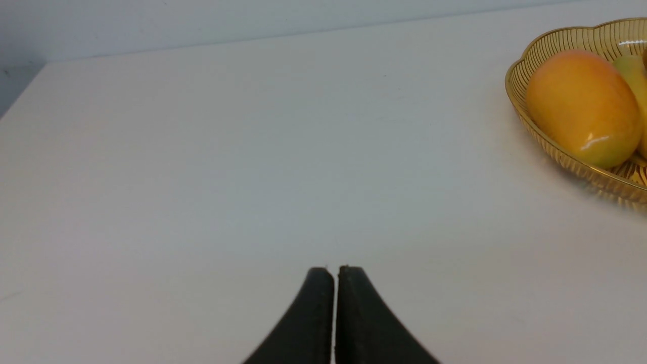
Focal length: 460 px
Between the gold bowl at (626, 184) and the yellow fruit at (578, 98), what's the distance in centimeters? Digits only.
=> 8
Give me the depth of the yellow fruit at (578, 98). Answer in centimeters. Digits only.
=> 33
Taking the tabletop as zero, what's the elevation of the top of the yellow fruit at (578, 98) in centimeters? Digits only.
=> 5
